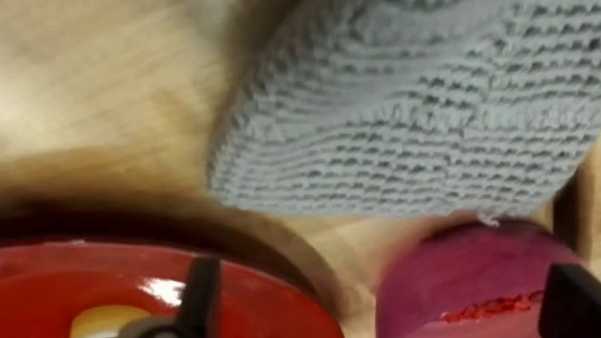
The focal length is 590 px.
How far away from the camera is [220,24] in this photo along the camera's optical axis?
18.5cm

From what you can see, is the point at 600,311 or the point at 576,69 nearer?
the point at 600,311

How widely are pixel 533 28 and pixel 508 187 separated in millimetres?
73

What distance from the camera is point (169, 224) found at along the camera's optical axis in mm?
251

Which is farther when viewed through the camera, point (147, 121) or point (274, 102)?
point (147, 121)

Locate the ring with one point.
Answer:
(108, 319)

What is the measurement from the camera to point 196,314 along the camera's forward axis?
12.2 cm

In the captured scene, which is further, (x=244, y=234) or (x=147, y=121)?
(x=244, y=234)

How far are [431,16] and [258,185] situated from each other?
3.78 inches

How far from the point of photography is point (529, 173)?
230 millimetres

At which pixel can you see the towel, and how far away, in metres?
[451,103], 0.202 metres

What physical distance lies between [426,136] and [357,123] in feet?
0.085

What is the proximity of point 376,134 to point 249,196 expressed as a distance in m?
0.051

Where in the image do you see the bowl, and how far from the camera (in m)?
(472, 268), 0.260 m

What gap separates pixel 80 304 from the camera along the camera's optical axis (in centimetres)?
28.1

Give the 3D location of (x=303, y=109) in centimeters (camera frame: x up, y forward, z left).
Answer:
(1.7, 17.0, -0.1)

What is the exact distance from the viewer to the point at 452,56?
0.188 metres

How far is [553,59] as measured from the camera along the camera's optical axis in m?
0.194

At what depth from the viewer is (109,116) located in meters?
0.205

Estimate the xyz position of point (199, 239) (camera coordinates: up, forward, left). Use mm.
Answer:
(-32, 261, 45)

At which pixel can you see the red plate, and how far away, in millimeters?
[18, 303], 273 millimeters
